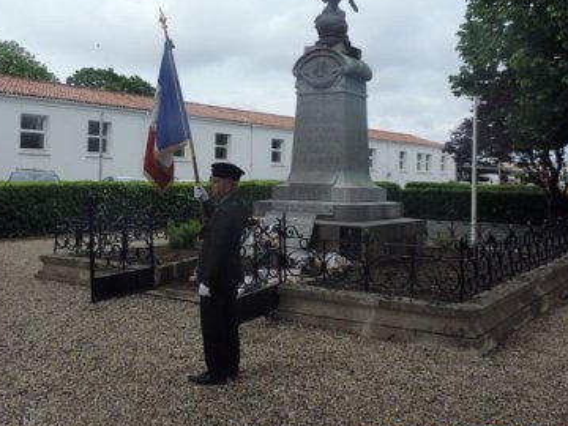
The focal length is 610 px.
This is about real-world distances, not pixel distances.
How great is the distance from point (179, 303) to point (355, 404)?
365 cm

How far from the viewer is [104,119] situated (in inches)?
992

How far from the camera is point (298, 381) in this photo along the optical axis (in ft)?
17.0

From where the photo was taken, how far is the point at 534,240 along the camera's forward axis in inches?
373

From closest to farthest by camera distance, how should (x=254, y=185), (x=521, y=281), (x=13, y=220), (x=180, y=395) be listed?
(x=180, y=395), (x=521, y=281), (x=13, y=220), (x=254, y=185)

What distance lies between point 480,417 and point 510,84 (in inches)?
461

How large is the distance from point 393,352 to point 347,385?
1069 mm

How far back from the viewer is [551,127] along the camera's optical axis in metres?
14.0

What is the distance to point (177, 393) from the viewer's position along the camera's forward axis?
189 inches

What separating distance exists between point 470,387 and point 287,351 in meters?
1.66

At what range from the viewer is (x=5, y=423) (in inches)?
161

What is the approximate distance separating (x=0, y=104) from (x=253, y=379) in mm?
20058

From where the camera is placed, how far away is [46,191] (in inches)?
617

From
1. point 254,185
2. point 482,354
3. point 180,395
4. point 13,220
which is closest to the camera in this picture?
point 180,395

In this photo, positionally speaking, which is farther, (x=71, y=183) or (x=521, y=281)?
(x=71, y=183)

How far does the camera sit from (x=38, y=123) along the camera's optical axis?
23143 mm

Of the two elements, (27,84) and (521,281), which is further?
(27,84)

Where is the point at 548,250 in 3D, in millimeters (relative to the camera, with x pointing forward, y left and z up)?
(10125, -4112, -556)

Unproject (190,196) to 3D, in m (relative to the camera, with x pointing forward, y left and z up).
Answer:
(17.99, 2.80, 0.50)

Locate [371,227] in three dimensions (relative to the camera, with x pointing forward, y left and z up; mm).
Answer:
(9474, -1307, -213)

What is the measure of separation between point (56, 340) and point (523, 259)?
6.38m

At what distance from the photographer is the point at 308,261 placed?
8198mm

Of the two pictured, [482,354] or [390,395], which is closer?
[390,395]
